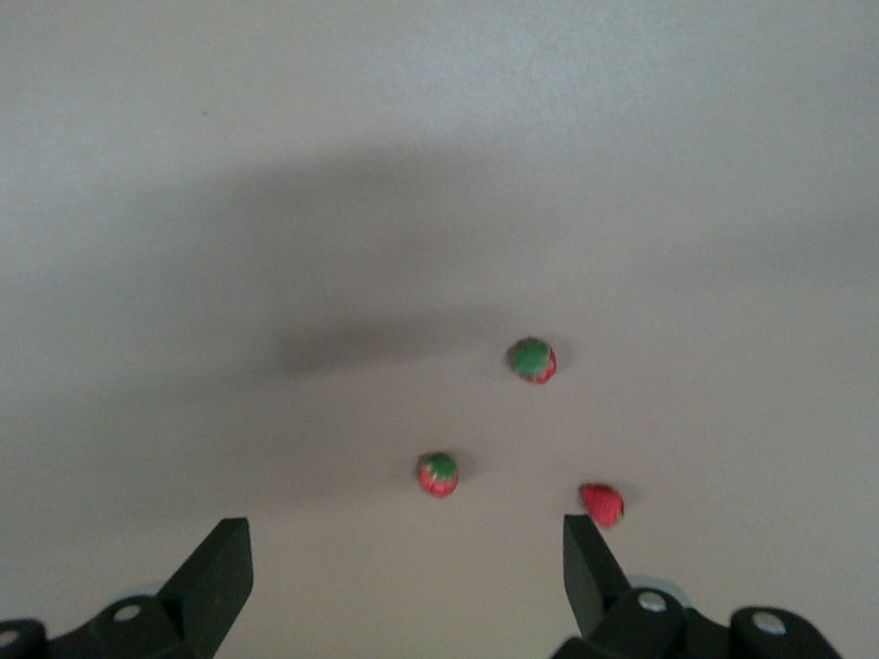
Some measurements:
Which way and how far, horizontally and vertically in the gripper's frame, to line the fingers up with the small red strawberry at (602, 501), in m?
right 0.143 and down 0.110
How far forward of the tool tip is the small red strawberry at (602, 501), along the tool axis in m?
0.257
